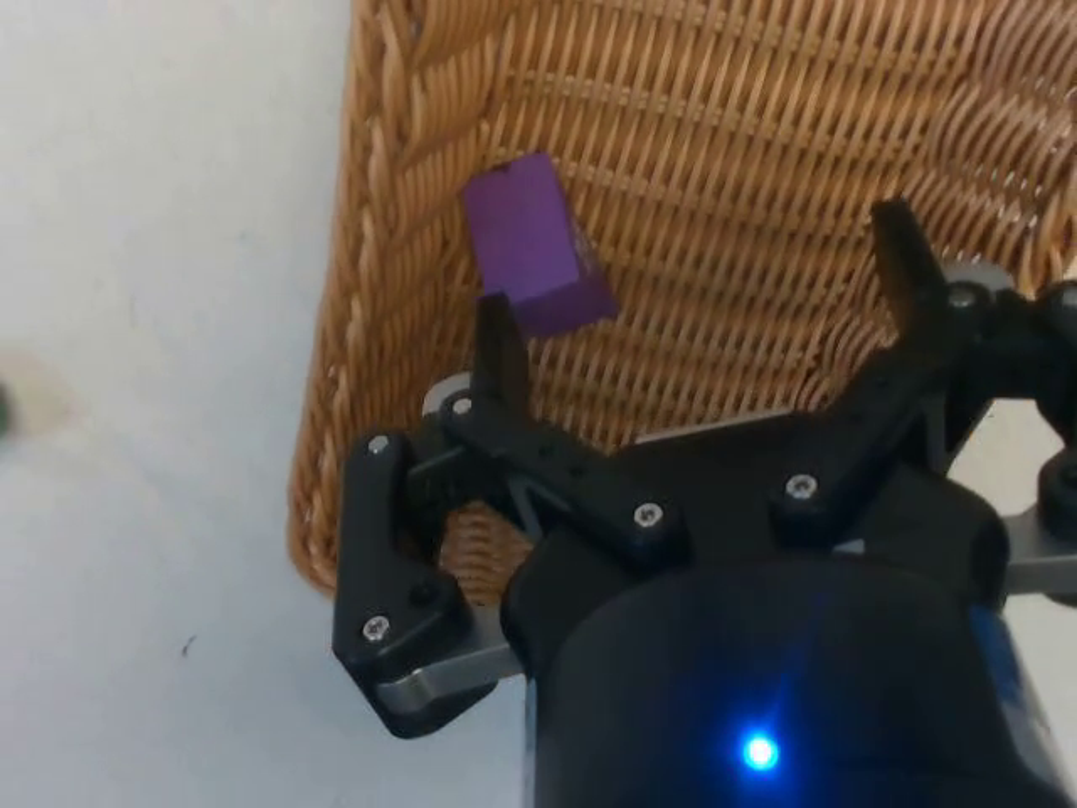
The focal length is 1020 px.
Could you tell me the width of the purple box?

~0.033 m

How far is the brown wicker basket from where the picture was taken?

~0.317 m

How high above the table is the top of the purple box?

~0.046 m

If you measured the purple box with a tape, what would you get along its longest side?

~0.054 m

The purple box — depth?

~0.305 m

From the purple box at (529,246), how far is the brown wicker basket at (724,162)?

~0.067 m

